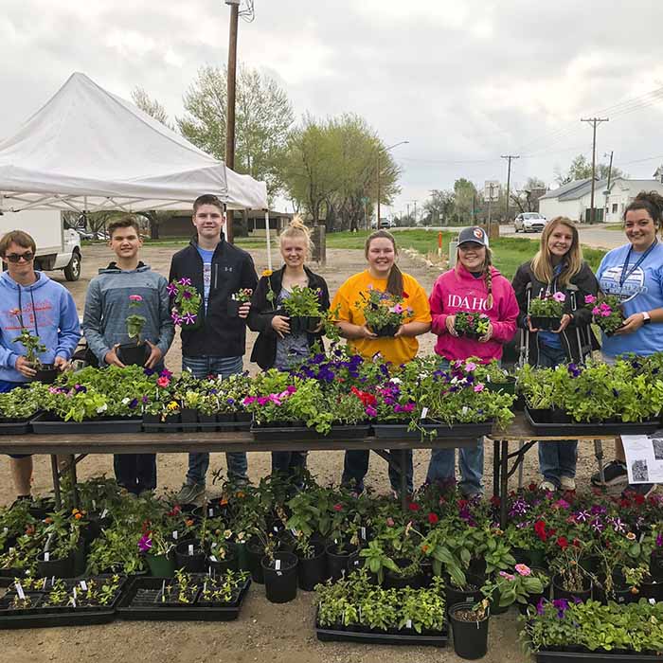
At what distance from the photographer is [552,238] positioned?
3781 mm

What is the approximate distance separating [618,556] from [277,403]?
184cm

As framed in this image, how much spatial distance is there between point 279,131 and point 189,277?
37469mm

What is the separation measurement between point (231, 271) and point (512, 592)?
2.41 m

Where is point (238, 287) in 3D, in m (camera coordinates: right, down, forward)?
(-0.60, -0.28, 3.82)

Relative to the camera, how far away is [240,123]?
38.2 m

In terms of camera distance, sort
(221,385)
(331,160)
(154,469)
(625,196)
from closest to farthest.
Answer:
(221,385) < (154,469) < (331,160) < (625,196)

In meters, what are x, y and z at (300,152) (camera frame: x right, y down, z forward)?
(-2.56, -14.93, 49.38)

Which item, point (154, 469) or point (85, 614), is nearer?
point (85, 614)

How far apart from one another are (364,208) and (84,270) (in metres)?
45.0

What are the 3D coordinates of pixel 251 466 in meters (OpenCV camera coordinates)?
(-0.66, 1.11, 4.88)

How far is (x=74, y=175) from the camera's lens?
5340 mm

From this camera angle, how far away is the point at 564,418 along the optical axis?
9.65 ft

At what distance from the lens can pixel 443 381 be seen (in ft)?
9.89

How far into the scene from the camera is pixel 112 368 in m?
3.35

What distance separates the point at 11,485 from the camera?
4516 mm

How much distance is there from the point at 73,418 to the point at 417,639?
1.99 metres

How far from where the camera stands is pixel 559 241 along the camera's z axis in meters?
3.76

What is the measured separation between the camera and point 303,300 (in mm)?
3436

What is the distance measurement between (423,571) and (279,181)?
42.3 m

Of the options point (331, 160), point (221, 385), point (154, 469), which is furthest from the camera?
point (331, 160)

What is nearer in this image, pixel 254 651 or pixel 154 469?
pixel 254 651

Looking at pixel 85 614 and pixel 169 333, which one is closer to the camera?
pixel 85 614
